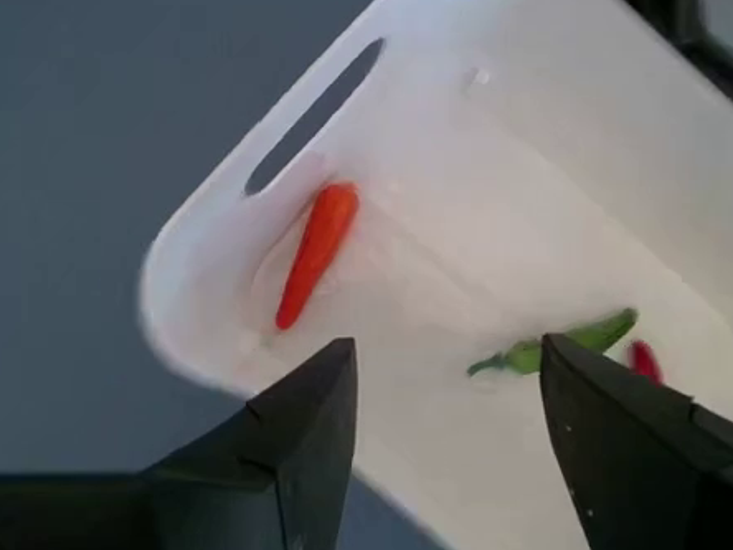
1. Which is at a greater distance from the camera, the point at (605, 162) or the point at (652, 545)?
the point at (605, 162)
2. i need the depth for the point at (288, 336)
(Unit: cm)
~20.4 centimeters
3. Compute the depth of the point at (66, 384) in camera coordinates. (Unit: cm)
~20.0 centimeters
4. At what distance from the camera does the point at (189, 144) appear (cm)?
~21.0 centimeters
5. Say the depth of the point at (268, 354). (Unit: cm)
~20.4 centimeters
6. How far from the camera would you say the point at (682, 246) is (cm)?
~20.0 centimeters
